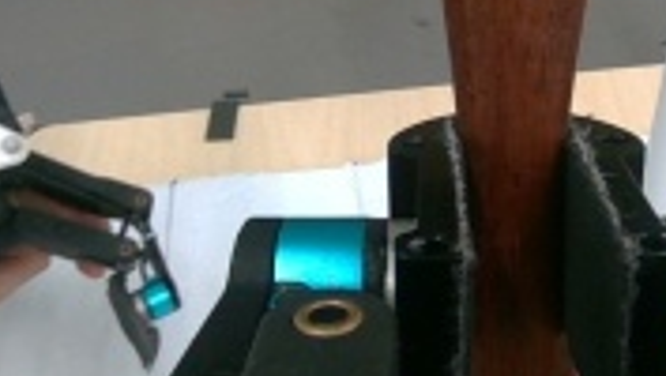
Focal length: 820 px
Comparing point (x=325, y=156) with point (x=306, y=13), the nearer to the camera is point (x=325, y=156).
Comparing point (x=99, y=359) with point (x=299, y=336), the nearer to the camera is point (x=299, y=336).
Comparing point (x=220, y=344) with point (x=250, y=28), the nearer to the camera is point (x=220, y=344).
Point (x=442, y=325) lies at roughly 3 inches from the camera.
The vector from point (x=250, y=28) to point (x=299, y=336) has a length of 69 inches.
The straight-line distance between point (x=325, y=156) and point (x=220, y=344) is 20 inches.
